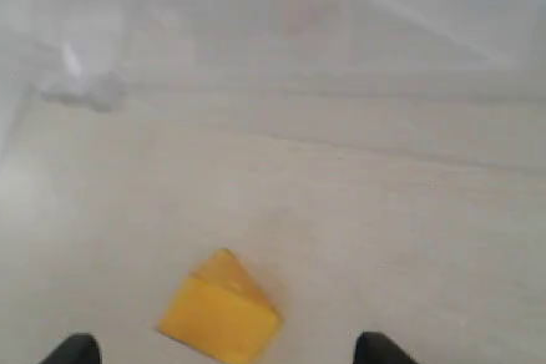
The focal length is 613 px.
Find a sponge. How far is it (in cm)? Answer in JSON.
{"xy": [220, 312], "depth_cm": 28.0}
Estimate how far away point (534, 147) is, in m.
0.22
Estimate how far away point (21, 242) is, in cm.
67.8
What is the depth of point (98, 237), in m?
0.50
